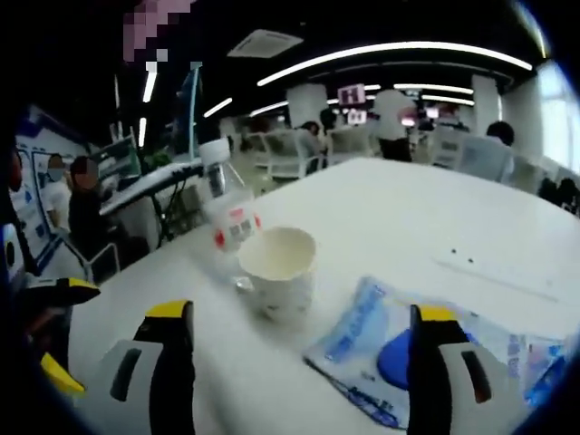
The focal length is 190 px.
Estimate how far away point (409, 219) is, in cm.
31.6
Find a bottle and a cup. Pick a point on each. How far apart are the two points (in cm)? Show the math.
Bottle: pixel (227, 199), depth: about 17.5 cm
Cup: pixel (276, 256), depth: about 18.6 cm
Offset in the image plane: about 7.2 cm
Depth offset = 18.6 - 17.5 = 1.1 cm
Total distance = sqrt(offset in the image plane^2 + depth offset^2) = sqrt(7.2^2 + 1.1^2) = 7.3 cm
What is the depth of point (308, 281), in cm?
15.3
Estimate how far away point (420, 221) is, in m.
0.30
